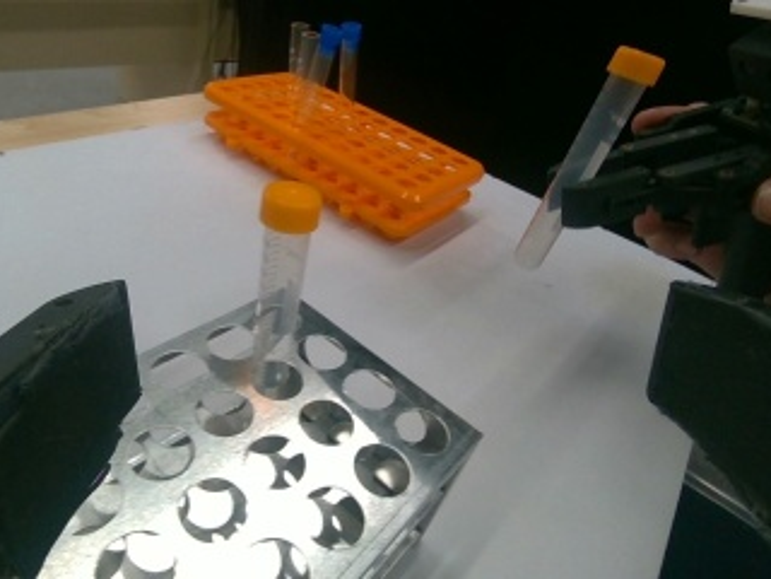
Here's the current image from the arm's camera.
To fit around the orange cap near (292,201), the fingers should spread 0.020 m.
